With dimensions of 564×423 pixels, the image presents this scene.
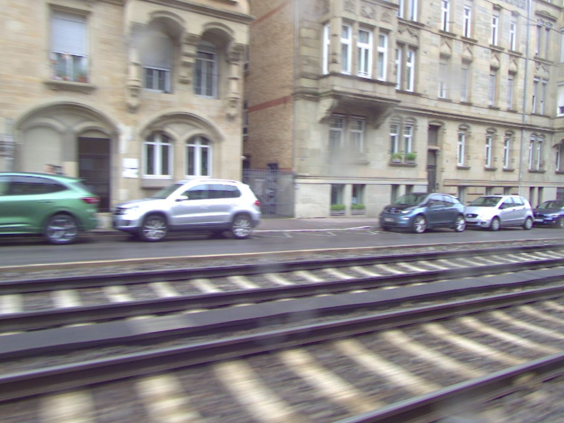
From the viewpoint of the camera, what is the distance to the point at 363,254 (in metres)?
8.80

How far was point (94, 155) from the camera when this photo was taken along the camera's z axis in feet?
48.9

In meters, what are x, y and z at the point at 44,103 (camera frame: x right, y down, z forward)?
(-7.76, -3.38, 13.44)

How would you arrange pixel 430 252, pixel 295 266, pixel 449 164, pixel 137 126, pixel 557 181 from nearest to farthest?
pixel 295 266, pixel 430 252, pixel 137 126, pixel 449 164, pixel 557 181

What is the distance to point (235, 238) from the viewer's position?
12017 mm

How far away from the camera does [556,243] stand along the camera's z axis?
13021mm

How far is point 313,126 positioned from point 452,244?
9622 mm

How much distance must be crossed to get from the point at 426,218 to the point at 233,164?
7.91 m

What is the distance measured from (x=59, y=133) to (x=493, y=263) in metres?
13.4

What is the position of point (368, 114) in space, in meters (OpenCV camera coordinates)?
(4.28, -4.64, 21.12)

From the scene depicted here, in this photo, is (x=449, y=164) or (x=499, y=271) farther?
(x=449, y=164)

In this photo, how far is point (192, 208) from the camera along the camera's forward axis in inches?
456

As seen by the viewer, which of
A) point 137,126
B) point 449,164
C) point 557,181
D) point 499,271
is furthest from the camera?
point 557,181

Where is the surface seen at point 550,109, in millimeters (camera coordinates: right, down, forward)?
(18555, -6789, 30139)

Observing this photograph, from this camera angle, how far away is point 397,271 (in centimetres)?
823

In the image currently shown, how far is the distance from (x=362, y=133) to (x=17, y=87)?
48.7 ft

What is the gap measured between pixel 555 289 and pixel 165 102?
13.2 m

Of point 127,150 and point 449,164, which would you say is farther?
point 449,164

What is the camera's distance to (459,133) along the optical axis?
25721 millimetres

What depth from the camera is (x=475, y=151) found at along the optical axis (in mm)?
26060

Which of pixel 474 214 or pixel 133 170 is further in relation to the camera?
pixel 474 214

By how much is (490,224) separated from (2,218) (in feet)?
60.7

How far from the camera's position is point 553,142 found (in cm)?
3121
